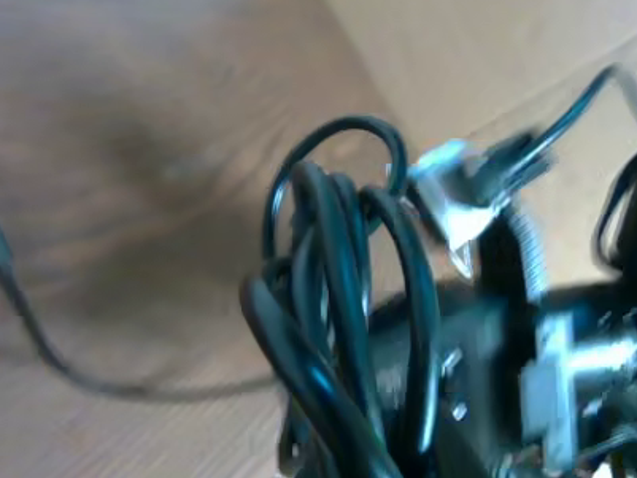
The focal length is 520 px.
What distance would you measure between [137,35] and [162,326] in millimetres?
262

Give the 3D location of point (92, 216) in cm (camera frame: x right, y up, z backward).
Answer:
(-14.1, 1.4, -35.3)

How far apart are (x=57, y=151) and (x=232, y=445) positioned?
0.219 metres

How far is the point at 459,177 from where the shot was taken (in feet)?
0.665

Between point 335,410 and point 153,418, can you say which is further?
point 153,418

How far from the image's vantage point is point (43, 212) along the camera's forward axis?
32.8cm

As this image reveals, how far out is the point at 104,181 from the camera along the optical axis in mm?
371

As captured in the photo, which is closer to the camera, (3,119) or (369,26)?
(3,119)

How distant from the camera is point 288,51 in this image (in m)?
0.680

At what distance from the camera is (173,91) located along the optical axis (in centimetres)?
46.9

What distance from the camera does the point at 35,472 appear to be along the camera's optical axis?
26.4 centimetres

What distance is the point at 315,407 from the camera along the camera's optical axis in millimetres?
64

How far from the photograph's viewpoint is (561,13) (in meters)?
0.708

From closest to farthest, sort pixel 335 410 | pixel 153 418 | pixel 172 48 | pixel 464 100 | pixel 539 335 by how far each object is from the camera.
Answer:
1. pixel 335 410
2. pixel 539 335
3. pixel 153 418
4. pixel 172 48
5. pixel 464 100

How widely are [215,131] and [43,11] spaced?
148 mm

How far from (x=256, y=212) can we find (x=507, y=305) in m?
0.317

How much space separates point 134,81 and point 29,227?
6.67 inches

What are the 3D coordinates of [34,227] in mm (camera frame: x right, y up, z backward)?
(-160, 6, -320)

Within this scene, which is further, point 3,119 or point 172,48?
point 172,48

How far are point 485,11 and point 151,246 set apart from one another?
24.89 inches

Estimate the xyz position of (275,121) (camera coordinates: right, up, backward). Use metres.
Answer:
(-0.044, 0.127, -0.575)

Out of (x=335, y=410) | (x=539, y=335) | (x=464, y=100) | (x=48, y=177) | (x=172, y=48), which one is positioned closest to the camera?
(x=335, y=410)

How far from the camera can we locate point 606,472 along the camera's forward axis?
1752 millimetres
